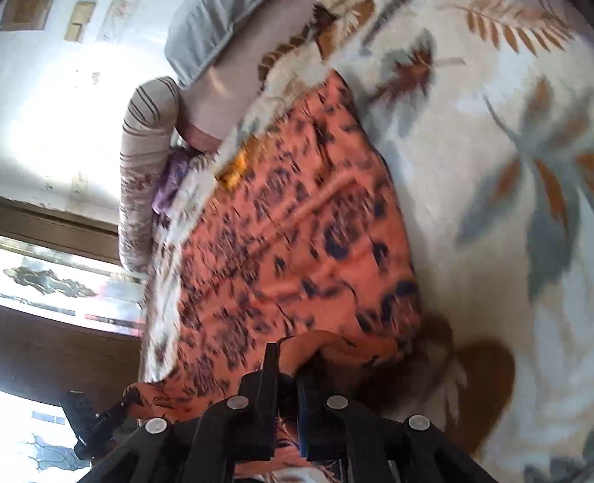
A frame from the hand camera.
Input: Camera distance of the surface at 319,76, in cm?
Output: 36.7 centimeters.
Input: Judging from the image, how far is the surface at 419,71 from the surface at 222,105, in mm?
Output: 512 millimeters.
